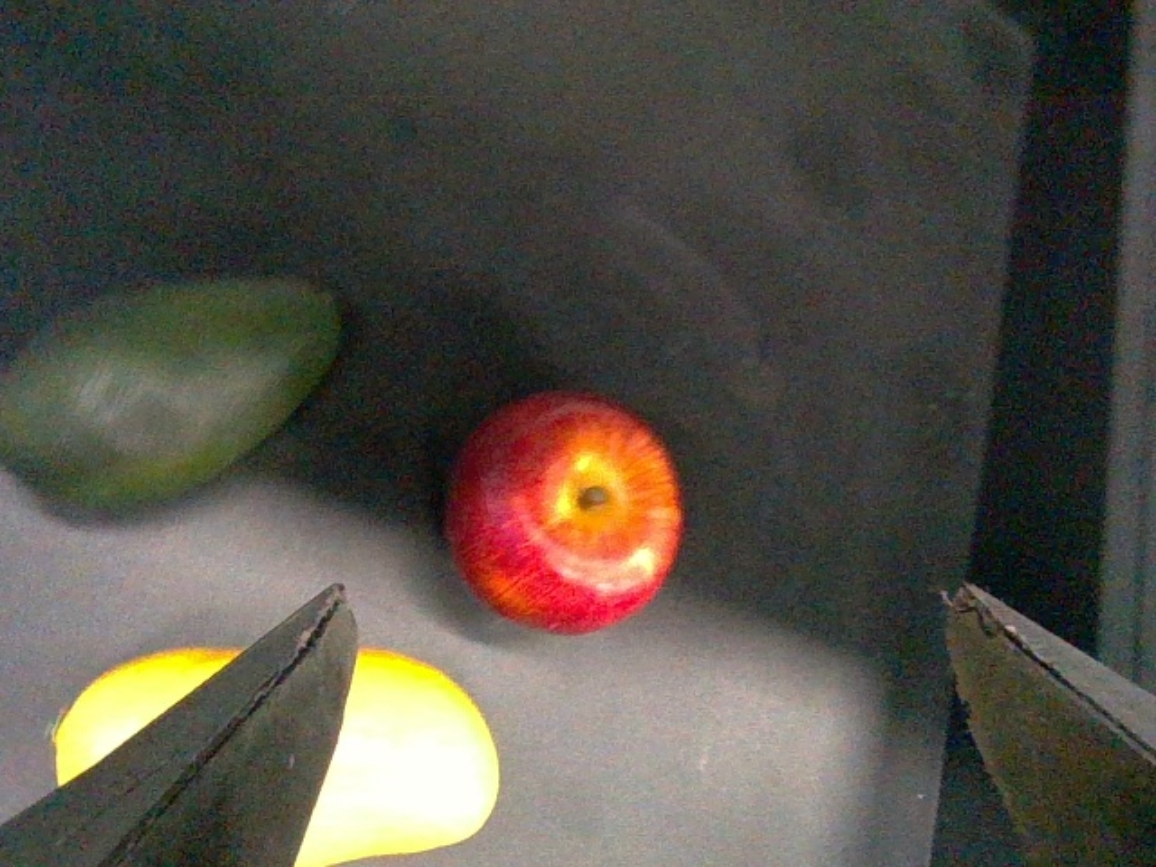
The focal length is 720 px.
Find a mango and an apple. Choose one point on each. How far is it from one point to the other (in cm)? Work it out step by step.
Mango: pixel (400, 761), depth: about 20.0 cm
Apple: pixel (564, 515), depth: about 21.9 cm
Difference in the image plane: about 8.1 cm
Depth difference = 21.9 - 20.0 = 1.9 cm
Total distance = sqrt(difference in the image plane^2 + depth difference^2) = sqrt(8.1^2 + 1.9^2) = 8.3 cm
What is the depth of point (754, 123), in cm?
40.0
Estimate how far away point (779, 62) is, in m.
0.42
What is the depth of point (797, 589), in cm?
33.4
